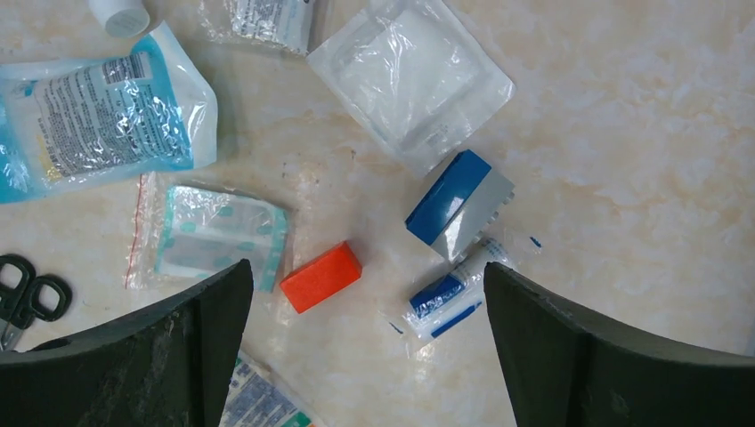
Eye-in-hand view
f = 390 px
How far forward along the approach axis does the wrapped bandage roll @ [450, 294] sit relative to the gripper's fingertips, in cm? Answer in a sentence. In the gripper's forward direction, the gap from the tips to the wrapped bandage roll @ [450, 294] measures 4.3 cm.
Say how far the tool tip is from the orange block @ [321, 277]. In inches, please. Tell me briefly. The orange block @ [321, 277] lies roughly 4.5 in from the fingertips.
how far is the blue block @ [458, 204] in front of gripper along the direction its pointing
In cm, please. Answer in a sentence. Only counting the approach direction, the blue block @ [458, 204] is forward of the fingertip plane by 8.2 cm.
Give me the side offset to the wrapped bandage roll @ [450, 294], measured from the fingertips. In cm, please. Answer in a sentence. The off-center distance of the wrapped bandage roll @ [450, 294] from the gripper centerline is 5.1 cm to the right.
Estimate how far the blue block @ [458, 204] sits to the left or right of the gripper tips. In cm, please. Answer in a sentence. With respect to the gripper tips, the lateral displacement of the blue block @ [458, 204] is 5.5 cm to the right.
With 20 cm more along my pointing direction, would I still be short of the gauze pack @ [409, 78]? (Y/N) N.
